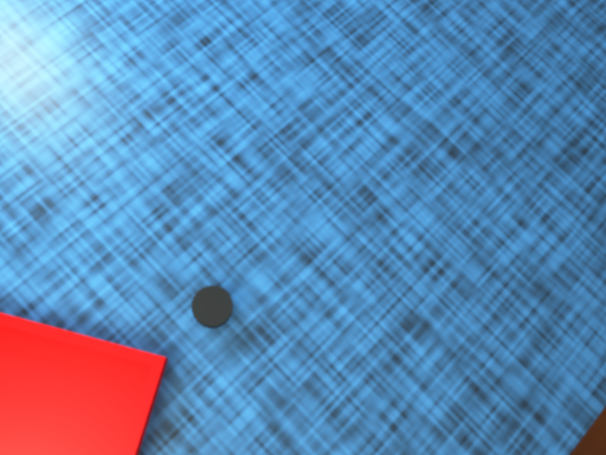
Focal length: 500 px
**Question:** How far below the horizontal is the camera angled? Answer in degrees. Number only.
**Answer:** 71

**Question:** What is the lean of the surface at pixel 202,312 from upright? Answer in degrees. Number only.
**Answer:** 89

